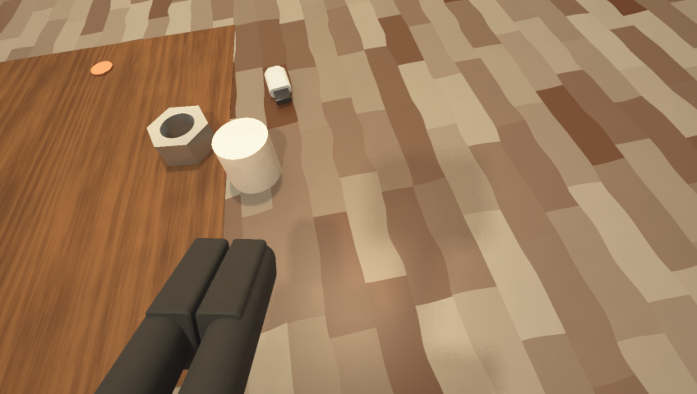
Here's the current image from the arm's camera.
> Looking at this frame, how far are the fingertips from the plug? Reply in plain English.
It's 0.21 metres.
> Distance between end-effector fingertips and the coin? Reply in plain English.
0.33 metres, roughly.
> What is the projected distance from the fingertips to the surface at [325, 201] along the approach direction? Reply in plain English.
Still 0.12 metres.
